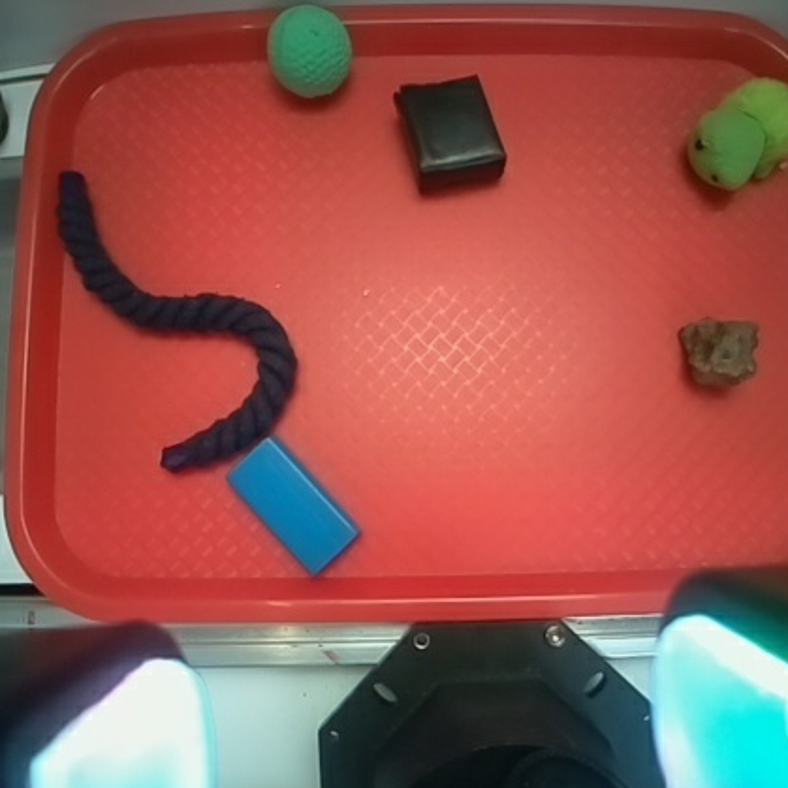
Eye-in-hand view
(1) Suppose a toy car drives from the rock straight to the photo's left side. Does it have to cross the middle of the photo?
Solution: yes
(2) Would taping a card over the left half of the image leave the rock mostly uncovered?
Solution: yes
